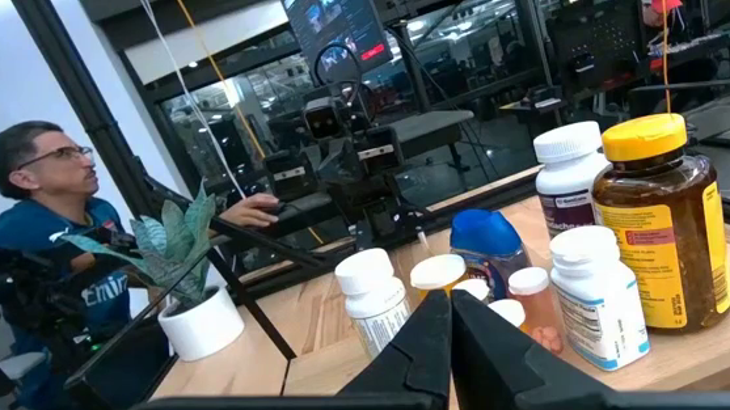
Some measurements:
Question: If you cut the photo vertically between the yellow cap near (650, 135) and the blue-capped bottle near (488, 245), would the blue-capped bottle near (488, 245) be on the left-hand piece?
Answer: yes

Question: Suppose someone pokes the white cap near (572, 140) so it slides left in the picture; does it go toward the centre or away from the centre of the frame?
Answer: toward the centre

Question: To make space for a caption beside the yellow cap near (650, 135), away from the blue-capped bottle near (488, 245), should the image be padded on the right or left edge?
Answer: right

Question: Taking the top-left corner as the origin, which would have the minimum y pixel coordinate, the white bottle near (593, 279) or the yellow cap near (650, 135)?
Answer: the yellow cap

